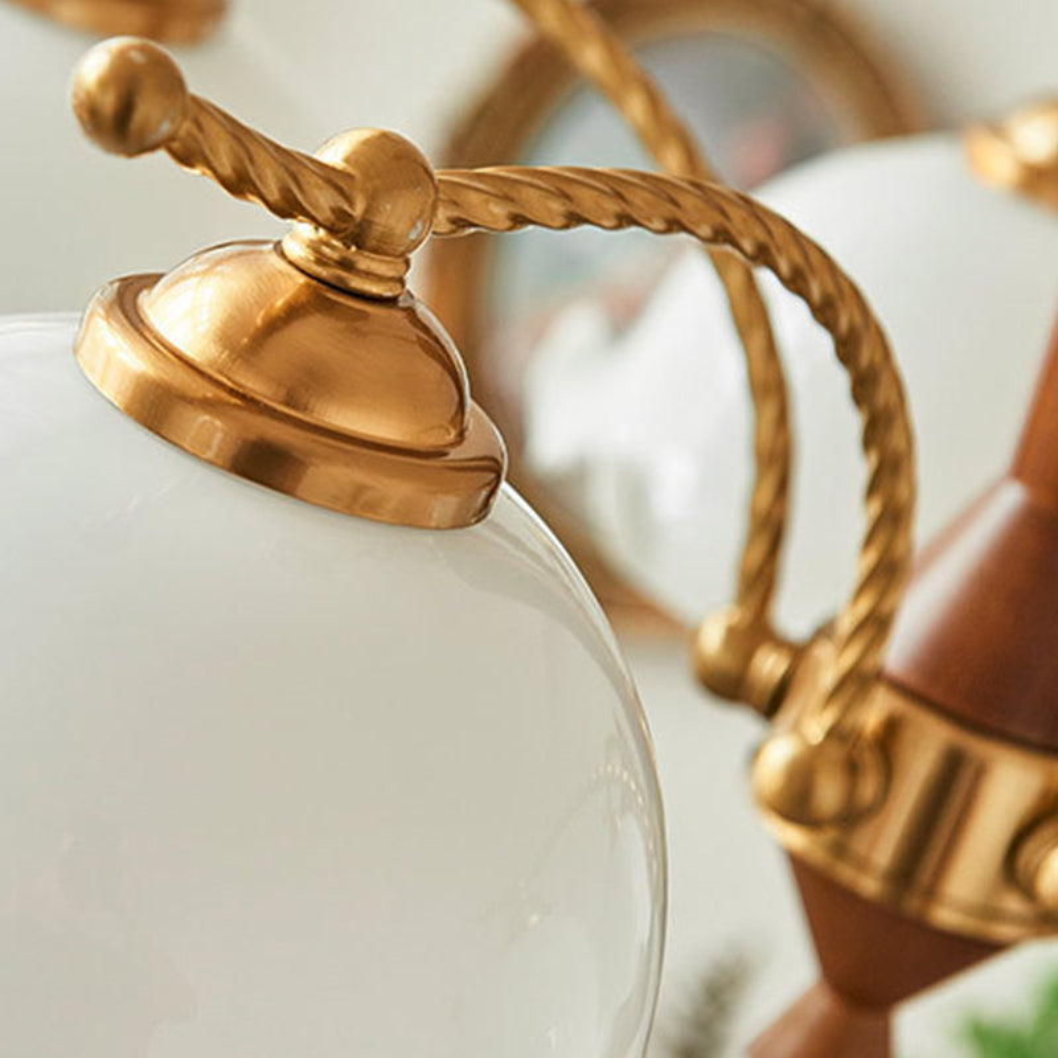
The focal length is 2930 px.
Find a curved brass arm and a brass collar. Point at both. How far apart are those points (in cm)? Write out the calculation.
Curved brass arm: pixel (544, 199), depth ≈ 64.9 cm
Brass collar: pixel (299, 385), depth ≈ 62.5 cm
Offset across the image ≈ 6.7 cm
Depth offset = 64.9 - 62.5 = 2.4 cm
Straight-line distance = √(offset across the image² + depth offset²) = √(6.7² + 2.4²) = 7.1 cm
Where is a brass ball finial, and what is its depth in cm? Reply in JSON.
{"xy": [819, 778], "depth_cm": 88.3}
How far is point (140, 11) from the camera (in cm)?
94.5
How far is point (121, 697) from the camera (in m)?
0.55
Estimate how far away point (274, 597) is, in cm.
56.8
